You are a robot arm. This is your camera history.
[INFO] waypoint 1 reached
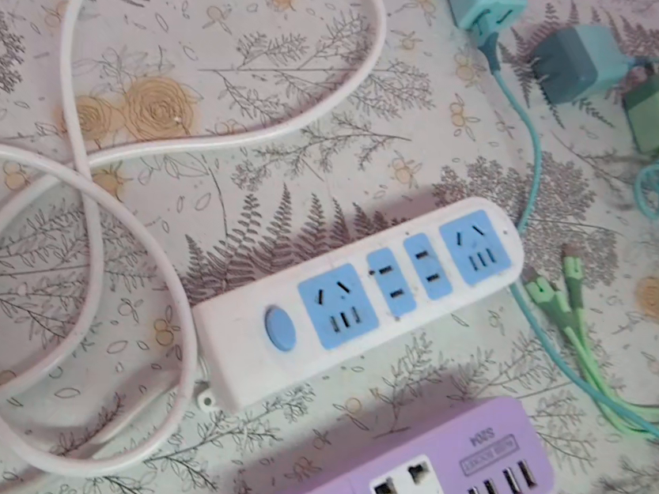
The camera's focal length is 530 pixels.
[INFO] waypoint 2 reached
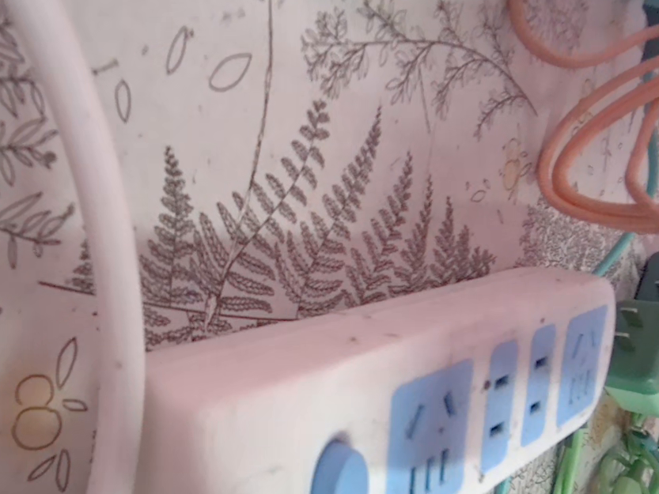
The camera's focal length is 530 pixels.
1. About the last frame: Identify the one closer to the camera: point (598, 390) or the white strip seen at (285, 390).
The white strip seen at (285, 390)
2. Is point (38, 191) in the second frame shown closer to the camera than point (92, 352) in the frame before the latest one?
Yes
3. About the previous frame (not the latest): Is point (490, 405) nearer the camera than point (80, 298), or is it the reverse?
Point (80, 298)
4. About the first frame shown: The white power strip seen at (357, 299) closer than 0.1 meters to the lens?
No
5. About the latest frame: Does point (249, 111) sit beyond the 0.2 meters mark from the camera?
No
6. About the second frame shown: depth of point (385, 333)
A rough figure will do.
Roughly 0.12 meters
